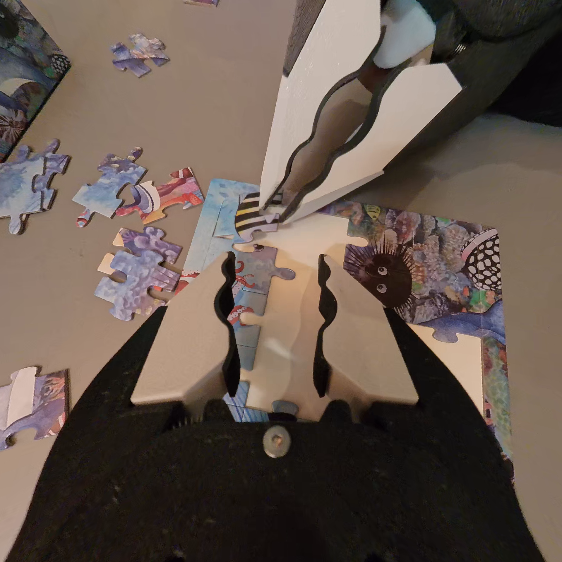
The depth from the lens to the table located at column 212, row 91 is 20.5 centimeters.
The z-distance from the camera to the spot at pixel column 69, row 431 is 5.5 centimeters.
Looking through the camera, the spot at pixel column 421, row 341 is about 7.9 centimeters away.
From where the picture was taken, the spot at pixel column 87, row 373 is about 14.3 centimeters away.
